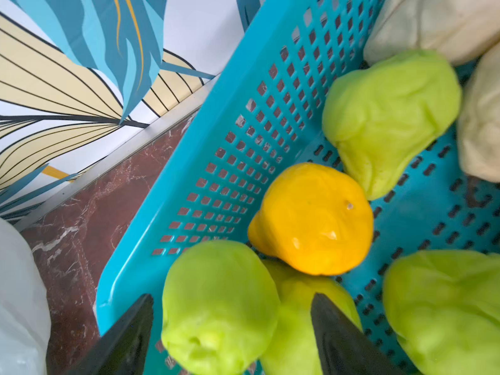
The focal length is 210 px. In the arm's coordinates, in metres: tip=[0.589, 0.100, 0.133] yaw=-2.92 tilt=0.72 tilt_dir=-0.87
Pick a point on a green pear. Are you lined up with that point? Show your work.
Green pear: at (218, 308)
Spot straight below the gripper: (238, 299)
Gap right in the picture ~ -0.008 m
Gap up in the picture ~ -0.002 m
Picture right, in the arm's axes = (cos(yaw), sin(yaw)) = (cos(-2.92), sin(-2.92)) = (-0.976, -0.220)
Picture up, in the arm's axes = (-sin(yaw), cos(yaw)) = (0.220, -0.976)
Move = gap right * picture right + gap up * picture up = -0.008 * (-0.976, -0.220) + (-0.002) * (0.220, -0.976) = (0.007, 0.004) m
Goal = tip + move = (0.589, 0.100) + (0.007, 0.004) = (0.596, 0.104) m
Length of the move = sqrt(0.007**2 + 0.004**2) = 0.008 m
Lined up (within 0.02 m)? 0.008 < 0.02, so yes
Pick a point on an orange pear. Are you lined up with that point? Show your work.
Orange pear: at (312, 220)
Spot straight below the gripper: (238, 299)
Gap right in the picture ~ 0.035 m
Gap up in the picture ~ 0.035 m
Picture right, in the arm's axes = (cos(yaw), sin(yaw)) = (cos(-2.92), sin(-2.92)) = (-0.976, -0.220)
Picture up, in the arm's axes = (-sin(yaw), cos(yaw)) = (0.220, -0.976)
Move = gap right * picture right + gap up * picture up = 0.035 * (-0.976, -0.220) + 0.035 * (0.220, -0.976) = (-0.026, -0.042) m
Goal = tip + move = (0.589, 0.100) + (-0.026, -0.042) = (0.563, 0.058) m
Length of the move = sqrt((-0.026)**2 + (-0.042)**2) = 0.049 m
Lined up (within 0.02 m)? 0.049 >= 0.02, so no
